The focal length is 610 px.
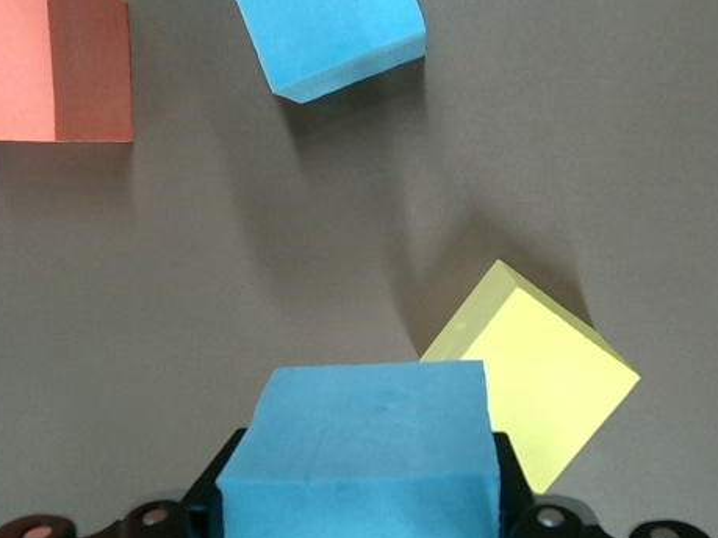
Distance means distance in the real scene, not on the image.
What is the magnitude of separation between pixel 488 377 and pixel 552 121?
0.393ft

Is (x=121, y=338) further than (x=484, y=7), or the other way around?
(x=121, y=338)

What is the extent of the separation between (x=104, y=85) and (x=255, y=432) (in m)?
0.180

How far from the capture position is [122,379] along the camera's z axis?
308 millimetres

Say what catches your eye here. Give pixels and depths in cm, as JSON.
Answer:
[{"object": "light blue cube", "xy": [357, 498], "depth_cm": 12.2}]

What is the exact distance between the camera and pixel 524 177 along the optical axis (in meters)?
0.271

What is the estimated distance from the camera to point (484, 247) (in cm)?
28.0

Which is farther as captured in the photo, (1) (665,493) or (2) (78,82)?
(1) (665,493)

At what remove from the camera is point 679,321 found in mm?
278

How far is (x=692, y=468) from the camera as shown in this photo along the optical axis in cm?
29.2

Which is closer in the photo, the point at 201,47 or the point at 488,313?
the point at 488,313

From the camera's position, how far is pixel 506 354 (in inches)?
8.95

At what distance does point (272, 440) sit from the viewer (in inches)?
5.48

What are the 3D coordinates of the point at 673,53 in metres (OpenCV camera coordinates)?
(0.139, -0.095, 0.255)

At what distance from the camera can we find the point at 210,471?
0.138 m

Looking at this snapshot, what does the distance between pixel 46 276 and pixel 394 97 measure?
0.611 feet

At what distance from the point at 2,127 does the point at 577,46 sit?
0.232 metres

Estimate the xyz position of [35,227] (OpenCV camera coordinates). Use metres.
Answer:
(-0.152, -0.020, 0.297)
